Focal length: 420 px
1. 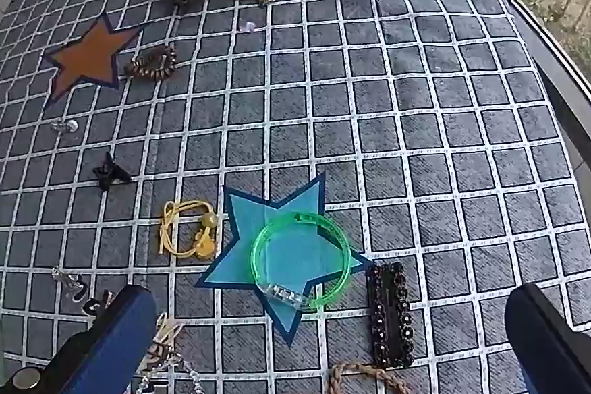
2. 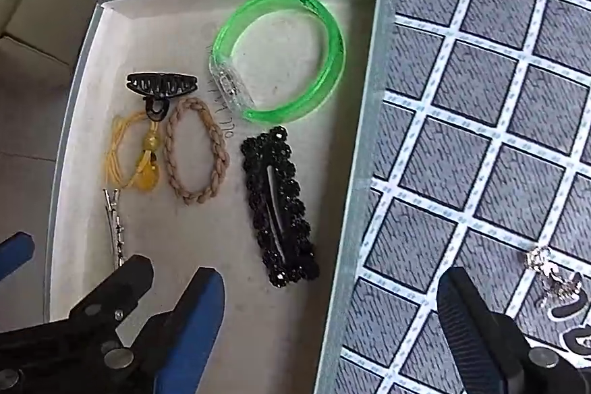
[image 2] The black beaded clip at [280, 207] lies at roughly 8.4 in from the camera.
